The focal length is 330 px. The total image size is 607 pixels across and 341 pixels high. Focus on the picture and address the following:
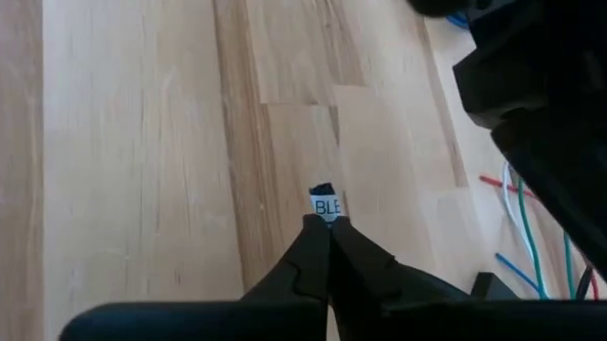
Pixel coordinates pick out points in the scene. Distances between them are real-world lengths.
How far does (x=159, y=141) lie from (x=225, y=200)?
0.118 ft

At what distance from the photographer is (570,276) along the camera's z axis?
0.23 meters

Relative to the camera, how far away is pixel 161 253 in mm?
123

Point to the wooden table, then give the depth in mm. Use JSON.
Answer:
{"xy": [126, 144], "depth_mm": 128}

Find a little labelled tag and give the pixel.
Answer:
(324, 205)

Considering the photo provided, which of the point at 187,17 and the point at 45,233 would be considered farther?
the point at 187,17

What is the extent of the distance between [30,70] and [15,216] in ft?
0.18

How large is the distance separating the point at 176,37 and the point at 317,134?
3.13 inches

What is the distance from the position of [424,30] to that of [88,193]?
22.2 centimetres

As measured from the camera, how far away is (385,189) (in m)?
0.18

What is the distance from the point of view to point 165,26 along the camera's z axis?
148 millimetres

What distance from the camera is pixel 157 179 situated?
0.424 ft

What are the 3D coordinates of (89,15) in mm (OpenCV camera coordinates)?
(-88, -64, 135)

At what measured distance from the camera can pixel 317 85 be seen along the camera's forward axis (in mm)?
176

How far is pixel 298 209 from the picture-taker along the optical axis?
0.499ft

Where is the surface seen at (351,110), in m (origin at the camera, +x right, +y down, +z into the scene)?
(0.026, -0.033, 0.182)

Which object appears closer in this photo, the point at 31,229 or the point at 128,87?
the point at 31,229

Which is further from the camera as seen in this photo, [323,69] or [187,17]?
[323,69]

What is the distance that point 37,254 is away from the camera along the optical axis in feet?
0.35
